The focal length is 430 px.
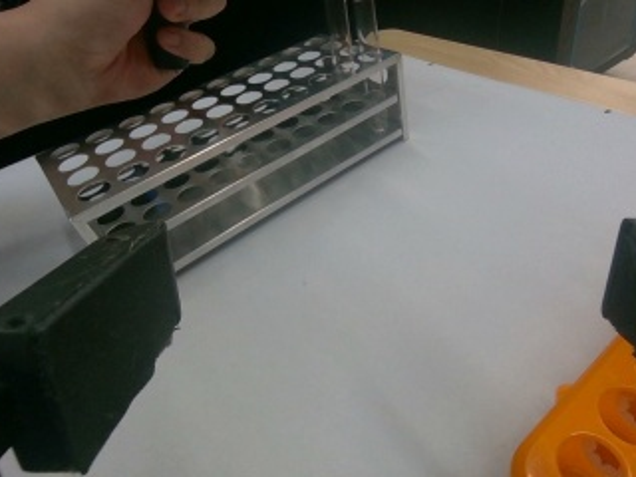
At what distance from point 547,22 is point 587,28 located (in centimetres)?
21.9

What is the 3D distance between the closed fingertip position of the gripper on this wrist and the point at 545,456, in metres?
0.078

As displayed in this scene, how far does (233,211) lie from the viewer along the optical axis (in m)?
0.303

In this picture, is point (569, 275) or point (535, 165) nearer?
point (569, 275)

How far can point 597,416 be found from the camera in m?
0.128

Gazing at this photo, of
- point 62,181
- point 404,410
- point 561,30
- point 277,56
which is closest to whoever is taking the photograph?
point 404,410

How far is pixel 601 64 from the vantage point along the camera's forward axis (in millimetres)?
1559

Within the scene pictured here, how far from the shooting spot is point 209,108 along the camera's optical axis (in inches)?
12.09

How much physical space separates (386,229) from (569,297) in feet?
0.385

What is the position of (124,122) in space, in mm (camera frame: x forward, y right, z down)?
(318, -136, -82)

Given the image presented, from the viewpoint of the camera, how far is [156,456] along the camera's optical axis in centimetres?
20.7

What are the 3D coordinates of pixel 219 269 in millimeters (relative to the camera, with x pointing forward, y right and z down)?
(294, -64, 20)

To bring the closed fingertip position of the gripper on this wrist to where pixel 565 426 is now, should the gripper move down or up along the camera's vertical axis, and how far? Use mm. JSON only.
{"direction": "down", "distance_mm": 53}

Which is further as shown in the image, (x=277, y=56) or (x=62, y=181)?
(x=277, y=56)

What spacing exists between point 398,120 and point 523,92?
13.3 centimetres

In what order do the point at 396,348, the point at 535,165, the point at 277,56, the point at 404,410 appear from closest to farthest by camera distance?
the point at 404,410 → the point at 396,348 → the point at 535,165 → the point at 277,56

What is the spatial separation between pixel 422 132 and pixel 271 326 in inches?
8.63

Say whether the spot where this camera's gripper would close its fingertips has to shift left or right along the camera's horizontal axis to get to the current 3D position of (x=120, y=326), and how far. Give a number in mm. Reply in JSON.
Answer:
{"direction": "left", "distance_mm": 51}

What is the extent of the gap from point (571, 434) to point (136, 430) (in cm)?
19.4

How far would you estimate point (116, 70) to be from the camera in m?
0.288

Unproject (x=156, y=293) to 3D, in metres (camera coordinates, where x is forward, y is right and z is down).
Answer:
(0.082, -0.029, 0.010)

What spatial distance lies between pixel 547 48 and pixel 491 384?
1.462 metres

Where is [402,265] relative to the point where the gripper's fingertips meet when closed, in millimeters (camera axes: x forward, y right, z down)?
(149, 32, 10)

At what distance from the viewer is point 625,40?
1602 millimetres

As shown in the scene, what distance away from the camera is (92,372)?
0.215 feet

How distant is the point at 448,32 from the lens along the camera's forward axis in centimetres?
138.2

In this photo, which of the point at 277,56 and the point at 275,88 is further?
the point at 277,56
